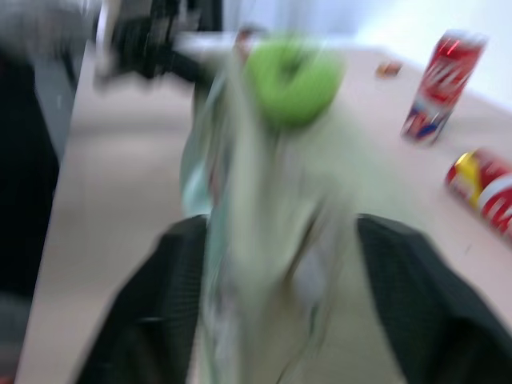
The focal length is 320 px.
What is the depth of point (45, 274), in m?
0.25
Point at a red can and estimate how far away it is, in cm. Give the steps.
Position in the image: (458, 52)
Edges: (423, 76), (460, 95)
Size in pixels = √((460 − 423)² + (95 − 76)²) = 42 px
Real size ≈ 5.4 cm
Depth = focal length × real size / size in pixels = 320 × 5.4 / 42 = 41.1 cm
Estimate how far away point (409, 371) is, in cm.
7.1
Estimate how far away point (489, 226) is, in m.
0.32
